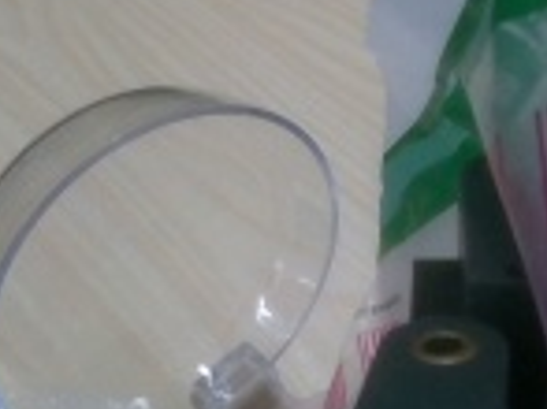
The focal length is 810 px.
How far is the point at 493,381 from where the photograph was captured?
67 mm

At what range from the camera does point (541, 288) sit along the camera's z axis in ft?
0.252

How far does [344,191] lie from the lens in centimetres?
35.9

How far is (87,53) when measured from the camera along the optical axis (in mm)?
434

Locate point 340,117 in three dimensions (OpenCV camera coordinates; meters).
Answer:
(0.032, -0.041, 0.384)

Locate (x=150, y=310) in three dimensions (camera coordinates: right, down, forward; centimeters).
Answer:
(-4.6, 4.2, 34.1)

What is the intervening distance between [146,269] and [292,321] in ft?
0.535

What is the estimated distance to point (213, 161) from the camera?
0.380 metres

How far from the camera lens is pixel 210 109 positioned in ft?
0.510

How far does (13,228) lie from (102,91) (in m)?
0.280

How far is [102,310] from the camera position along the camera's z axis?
0.345m

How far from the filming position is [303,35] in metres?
0.420

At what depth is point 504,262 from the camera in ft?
0.270

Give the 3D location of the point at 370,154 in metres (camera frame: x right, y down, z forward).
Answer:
(0.045, -0.023, 0.368)

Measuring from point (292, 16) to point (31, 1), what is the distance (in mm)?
143
